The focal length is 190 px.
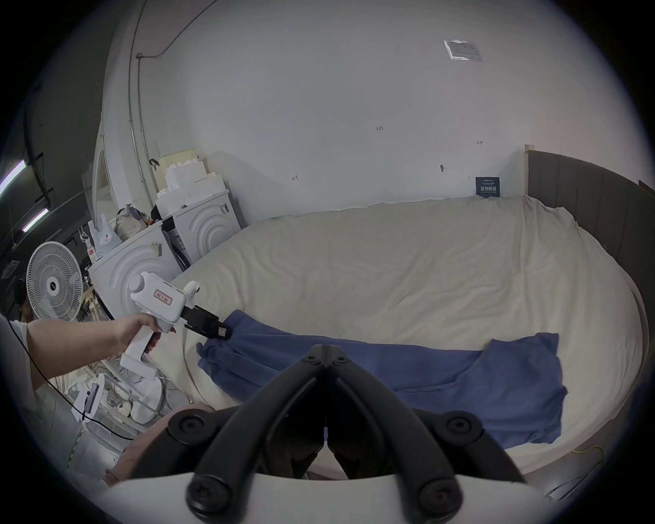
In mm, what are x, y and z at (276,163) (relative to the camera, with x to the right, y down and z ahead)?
(-372, -726, 1272)

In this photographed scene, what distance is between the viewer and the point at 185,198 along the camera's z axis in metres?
1.077

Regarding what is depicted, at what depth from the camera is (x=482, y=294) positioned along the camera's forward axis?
0.330m

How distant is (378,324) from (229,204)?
151.9cm

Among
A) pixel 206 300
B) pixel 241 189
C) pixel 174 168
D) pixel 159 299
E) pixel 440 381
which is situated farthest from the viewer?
pixel 241 189

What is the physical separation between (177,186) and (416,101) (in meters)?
1.616

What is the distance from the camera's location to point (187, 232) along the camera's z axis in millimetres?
1068

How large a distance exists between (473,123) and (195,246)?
76.23 inches

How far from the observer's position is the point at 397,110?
84.9 centimetres

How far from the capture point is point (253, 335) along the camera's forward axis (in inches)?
14.46

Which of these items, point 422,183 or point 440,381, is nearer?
point 440,381

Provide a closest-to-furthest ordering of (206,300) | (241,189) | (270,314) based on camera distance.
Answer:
(270,314), (206,300), (241,189)

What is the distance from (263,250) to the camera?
0.836 m

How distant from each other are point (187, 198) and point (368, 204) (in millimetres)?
1270

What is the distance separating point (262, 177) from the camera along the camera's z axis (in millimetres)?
1371

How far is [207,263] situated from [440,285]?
1037 mm

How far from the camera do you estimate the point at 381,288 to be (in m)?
0.443

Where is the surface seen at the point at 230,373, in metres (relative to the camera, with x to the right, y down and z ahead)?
(-0.192, 0.219, 0.309)

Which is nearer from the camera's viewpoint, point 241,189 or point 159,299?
point 159,299

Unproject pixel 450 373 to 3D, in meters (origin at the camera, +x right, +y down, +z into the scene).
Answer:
(0.179, 0.161, 0.214)

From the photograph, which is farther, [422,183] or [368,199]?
[368,199]

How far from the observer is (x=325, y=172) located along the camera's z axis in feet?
3.942

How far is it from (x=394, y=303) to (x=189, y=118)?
7.506ft
